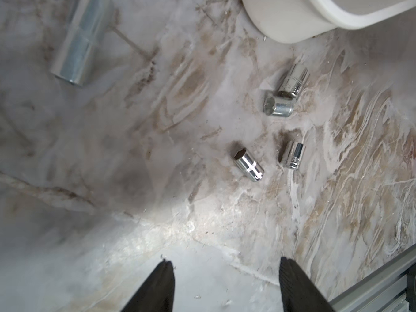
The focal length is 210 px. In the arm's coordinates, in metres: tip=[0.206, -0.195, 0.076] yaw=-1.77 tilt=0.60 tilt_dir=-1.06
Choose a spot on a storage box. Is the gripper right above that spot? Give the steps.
Storage box: pixel (288, 10)
Going straight down, the gripper lands at: (186, 218)
Error right in the image ≈ 0.051 m
Error up in the image ≈ 0.127 m
Image right, in the arm's axes = (cos(yaw), sin(yaw)) = (cos(-1.77), sin(-1.77)) = (-0.198, -0.980)
Image up, in the arm's axes = (-sin(yaw), cos(yaw)) = (0.980, -0.198)
Move = error right × image right + error up × image up = 0.051 × (-0.198, -0.980) + 0.127 × (0.980, -0.198) = (0.114, -0.075) m
Target = tip + move = (0.206, -0.195) + (0.114, -0.075) = (0.320, -0.270) m
Length of the move = √(0.114² + (-0.075)²) = 0.136 m
Lined up (within 0.02 m)? 0.136 ≥ 0.02, so no
